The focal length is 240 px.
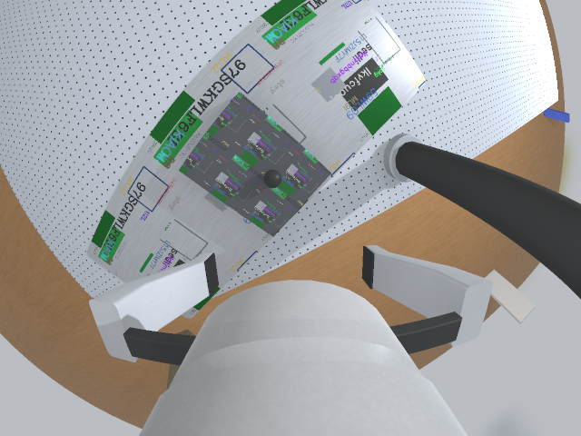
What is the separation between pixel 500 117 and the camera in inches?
16.29

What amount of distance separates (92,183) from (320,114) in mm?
401

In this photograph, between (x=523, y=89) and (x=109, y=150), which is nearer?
(x=109, y=150)

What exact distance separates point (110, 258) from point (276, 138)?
0.384m

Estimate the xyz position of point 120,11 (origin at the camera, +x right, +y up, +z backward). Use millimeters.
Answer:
(-262, 318, -198)

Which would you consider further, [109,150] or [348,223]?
[348,223]

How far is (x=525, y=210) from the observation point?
141 millimetres

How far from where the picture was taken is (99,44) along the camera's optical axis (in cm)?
21.2

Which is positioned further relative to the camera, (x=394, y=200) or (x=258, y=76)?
(x=394, y=200)

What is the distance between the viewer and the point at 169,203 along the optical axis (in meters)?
0.352

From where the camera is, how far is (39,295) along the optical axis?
1.189 meters

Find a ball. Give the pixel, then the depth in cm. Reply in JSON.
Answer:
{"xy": [272, 178], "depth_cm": 30.5}

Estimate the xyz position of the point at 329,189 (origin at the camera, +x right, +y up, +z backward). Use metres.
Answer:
(0.066, 0.049, -0.404)

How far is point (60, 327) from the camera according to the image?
1369 millimetres

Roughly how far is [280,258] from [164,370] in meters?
2.356

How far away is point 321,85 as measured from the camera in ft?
1.062

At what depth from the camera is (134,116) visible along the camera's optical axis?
284 mm

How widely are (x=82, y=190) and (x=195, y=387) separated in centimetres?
45.6

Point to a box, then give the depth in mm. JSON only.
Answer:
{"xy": [246, 162], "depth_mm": 313}
